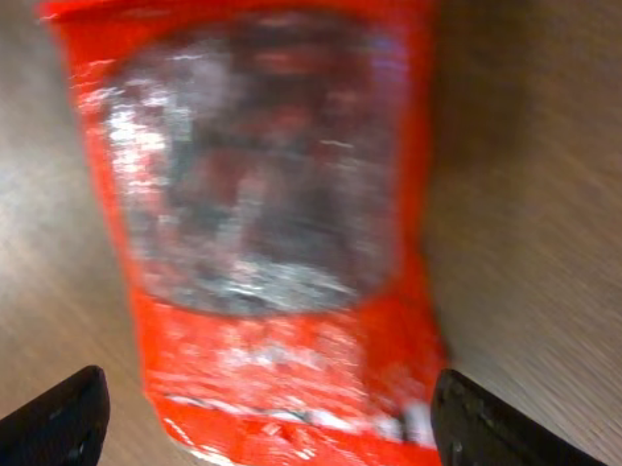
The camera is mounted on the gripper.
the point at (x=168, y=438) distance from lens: 7.1 inches
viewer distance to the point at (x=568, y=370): 5.5 inches
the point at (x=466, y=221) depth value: 5.4 inches
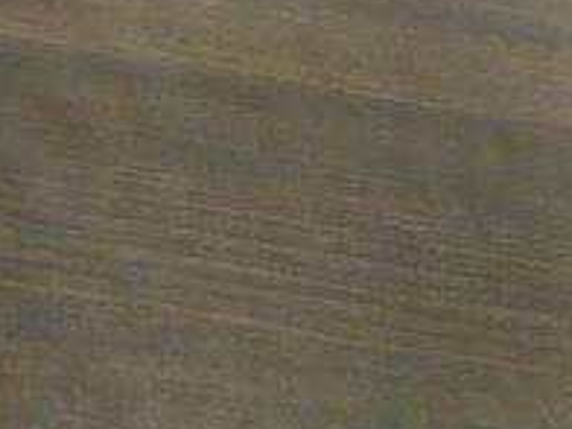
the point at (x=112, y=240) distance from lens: 15.1 inches
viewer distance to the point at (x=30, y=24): 15.9 inches
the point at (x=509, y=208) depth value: 15.3 inches
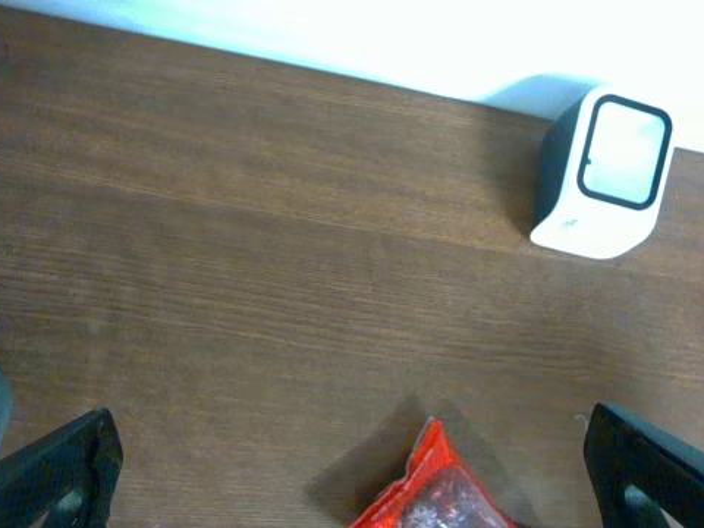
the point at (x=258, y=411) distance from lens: 13.9 inches
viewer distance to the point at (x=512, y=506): 14.4 inches
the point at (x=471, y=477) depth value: 13.5 inches
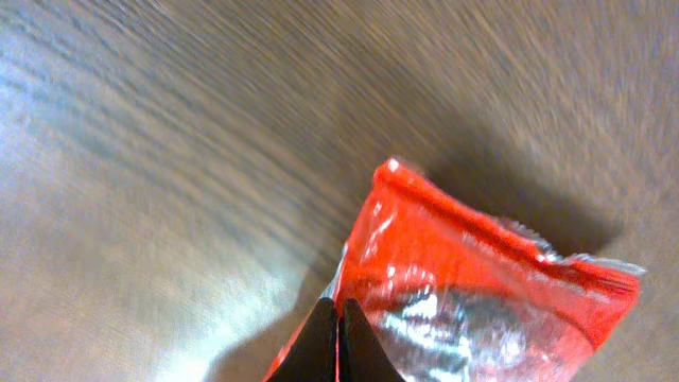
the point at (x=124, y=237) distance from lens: 4.8 inches
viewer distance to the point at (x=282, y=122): 4.3 inches
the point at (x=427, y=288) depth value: 4.8 inches
